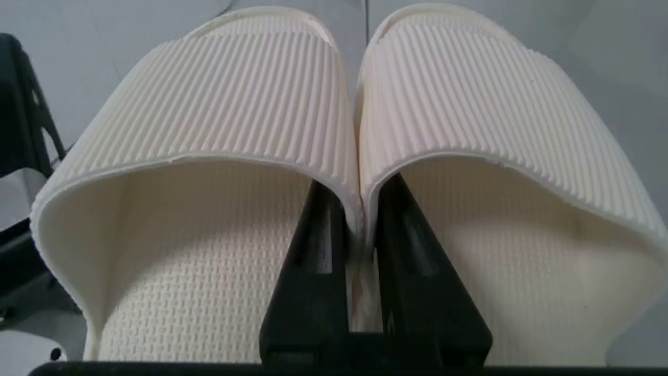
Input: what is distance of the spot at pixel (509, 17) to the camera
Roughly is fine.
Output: The range from the camera to the spot at pixel (509, 17) is 30 centimetres.
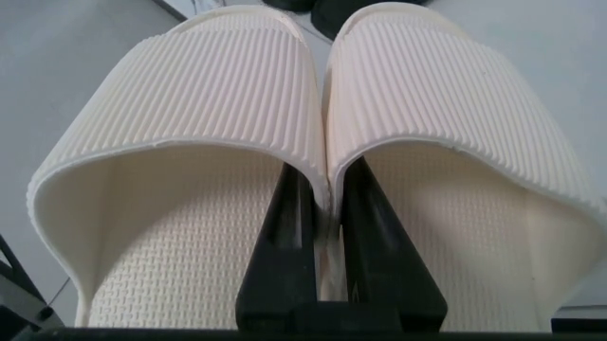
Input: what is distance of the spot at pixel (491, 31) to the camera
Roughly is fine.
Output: The range from the camera to the spot at pixel (491, 31) is 29 centimetres.
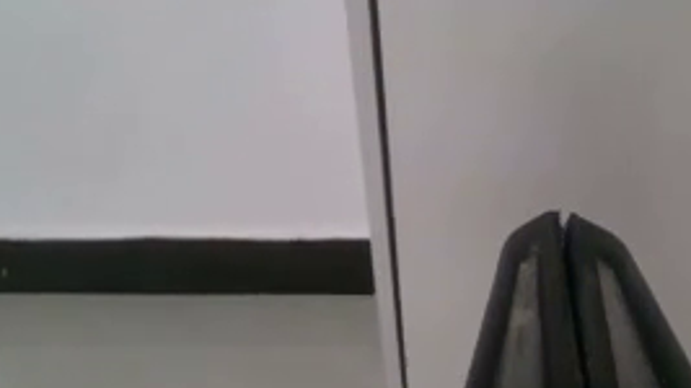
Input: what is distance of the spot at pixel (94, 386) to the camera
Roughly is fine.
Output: The range from the camera to the spot at pixel (94, 386) is 61 centimetres.
